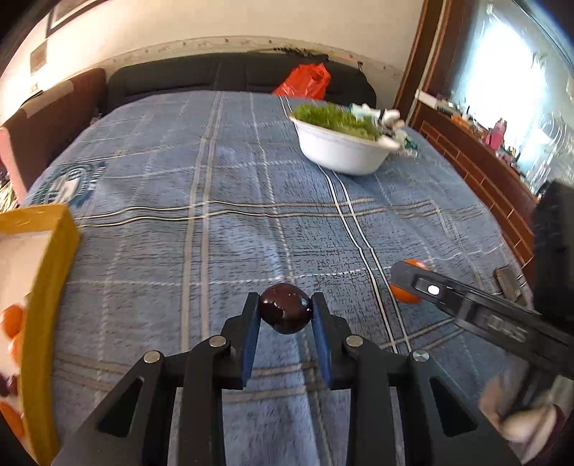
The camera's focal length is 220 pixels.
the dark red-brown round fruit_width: 29 mm
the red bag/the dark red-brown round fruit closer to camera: the dark red-brown round fruit
